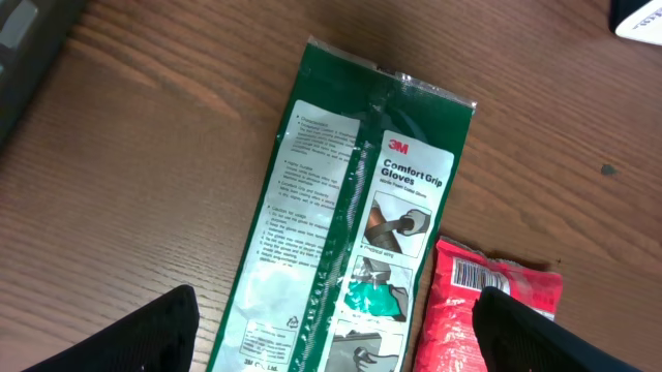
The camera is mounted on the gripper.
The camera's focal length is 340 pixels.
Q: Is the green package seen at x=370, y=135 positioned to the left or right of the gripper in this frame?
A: Right.
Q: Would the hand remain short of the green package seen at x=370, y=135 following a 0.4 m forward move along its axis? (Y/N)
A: N.
